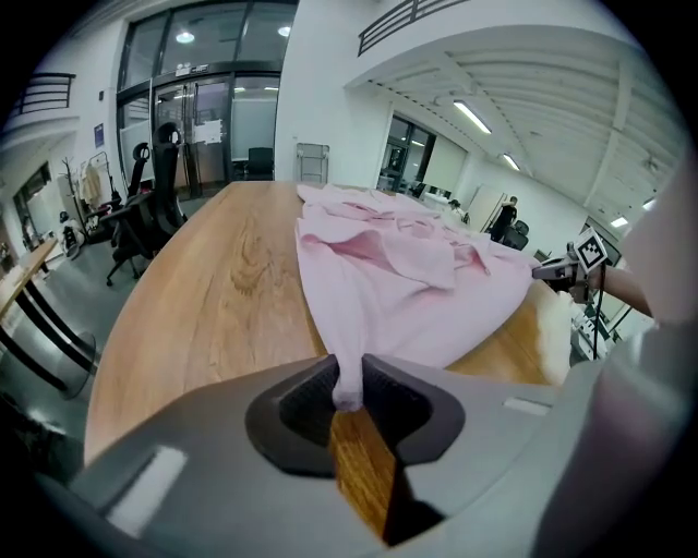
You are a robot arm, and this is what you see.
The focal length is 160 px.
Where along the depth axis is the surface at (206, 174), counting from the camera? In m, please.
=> 2.44 m
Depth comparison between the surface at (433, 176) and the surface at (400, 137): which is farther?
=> The surface at (433, 176)
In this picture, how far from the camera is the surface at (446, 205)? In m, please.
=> 3.67 m
